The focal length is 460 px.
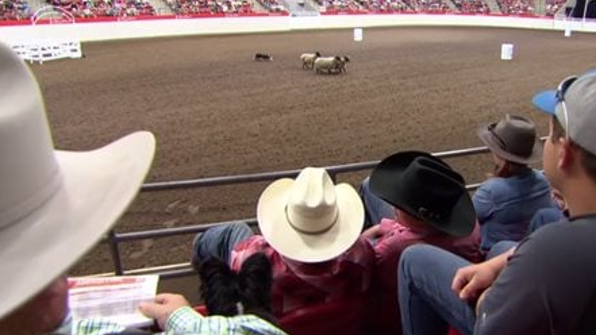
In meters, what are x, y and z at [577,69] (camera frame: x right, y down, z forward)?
(8.45, -2.96, 12.97)

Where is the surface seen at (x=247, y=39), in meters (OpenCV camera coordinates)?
(-2.27, -5.93, 21.37)

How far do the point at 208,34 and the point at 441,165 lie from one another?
2333cm

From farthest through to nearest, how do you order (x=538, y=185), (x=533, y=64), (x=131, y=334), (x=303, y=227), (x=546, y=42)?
(x=546, y=42), (x=533, y=64), (x=538, y=185), (x=303, y=227), (x=131, y=334)

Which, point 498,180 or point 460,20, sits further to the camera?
point 460,20

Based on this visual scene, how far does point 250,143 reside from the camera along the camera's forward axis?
23.3 ft

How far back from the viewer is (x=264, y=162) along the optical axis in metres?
6.35

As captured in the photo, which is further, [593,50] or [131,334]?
[593,50]

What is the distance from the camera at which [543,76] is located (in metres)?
11.9

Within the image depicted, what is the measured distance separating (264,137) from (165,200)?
2281mm

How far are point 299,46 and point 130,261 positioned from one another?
1542 centimetres

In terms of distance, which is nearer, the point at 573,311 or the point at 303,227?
the point at 573,311

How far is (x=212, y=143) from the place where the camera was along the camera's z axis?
7152 millimetres

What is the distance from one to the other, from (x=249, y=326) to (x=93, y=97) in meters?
9.91

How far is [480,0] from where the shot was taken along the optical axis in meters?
43.2

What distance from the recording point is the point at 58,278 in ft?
2.81

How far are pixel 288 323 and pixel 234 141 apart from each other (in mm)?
5604

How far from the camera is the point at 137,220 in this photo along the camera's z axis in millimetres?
5070

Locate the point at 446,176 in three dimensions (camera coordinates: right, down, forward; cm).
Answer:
(76, 5, 228)

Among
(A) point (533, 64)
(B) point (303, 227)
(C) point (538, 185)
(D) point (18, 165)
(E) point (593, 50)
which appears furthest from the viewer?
(E) point (593, 50)

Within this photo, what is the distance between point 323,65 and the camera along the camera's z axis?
12.1 metres

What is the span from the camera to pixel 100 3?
987 inches

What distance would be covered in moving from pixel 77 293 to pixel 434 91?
944 cm
